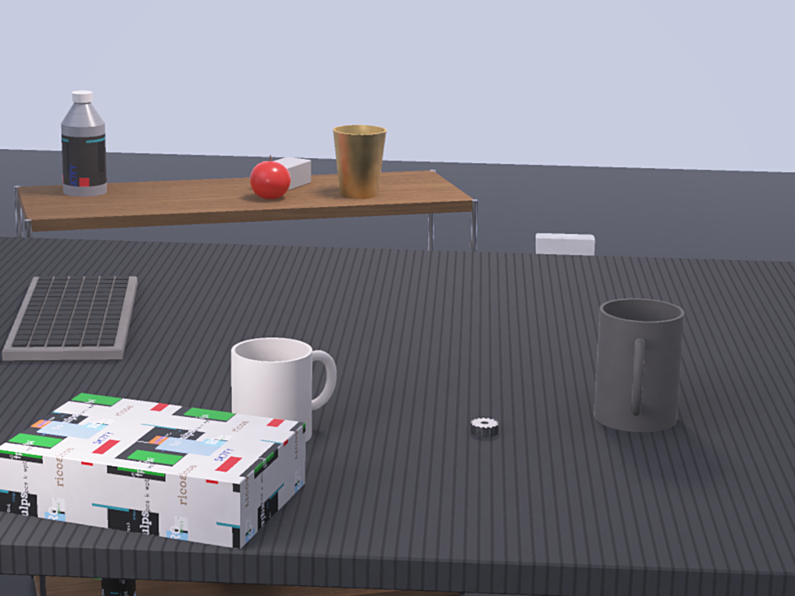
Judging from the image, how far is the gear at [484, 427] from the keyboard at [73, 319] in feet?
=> 1.8
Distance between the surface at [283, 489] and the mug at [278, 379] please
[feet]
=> 0.5
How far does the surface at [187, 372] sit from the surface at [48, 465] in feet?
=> 1.3
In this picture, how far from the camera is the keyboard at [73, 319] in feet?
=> 6.5
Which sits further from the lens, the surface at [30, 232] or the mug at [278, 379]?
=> surface at [30, 232]
